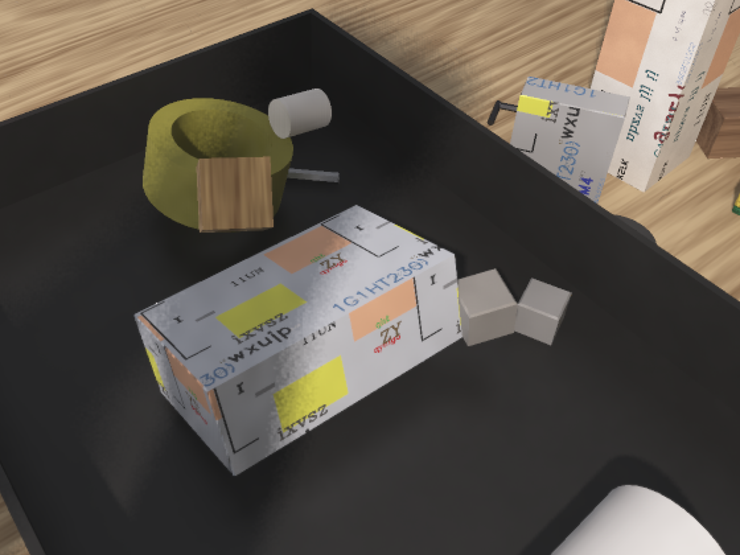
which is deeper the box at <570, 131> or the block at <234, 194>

the box

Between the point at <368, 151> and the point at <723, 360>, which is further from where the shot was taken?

the point at <368, 151>

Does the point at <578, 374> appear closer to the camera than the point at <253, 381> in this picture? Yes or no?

no

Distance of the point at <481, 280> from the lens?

about 51.3 cm

